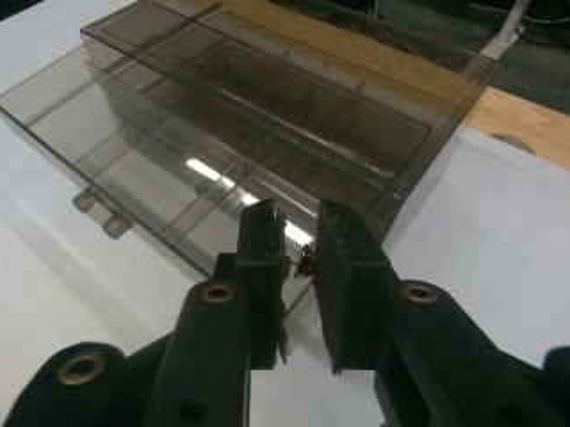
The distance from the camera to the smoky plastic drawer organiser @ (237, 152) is 21.3cm.
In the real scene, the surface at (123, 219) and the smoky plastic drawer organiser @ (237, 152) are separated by 7.0cm, point to point.
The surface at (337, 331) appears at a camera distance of 8.0cm.
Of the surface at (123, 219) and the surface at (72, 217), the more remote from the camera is the surface at (72, 217).
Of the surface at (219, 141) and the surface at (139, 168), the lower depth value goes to the surface at (219, 141).
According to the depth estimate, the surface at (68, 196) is 29.8cm from the camera.
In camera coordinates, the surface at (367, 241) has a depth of 8.4cm.
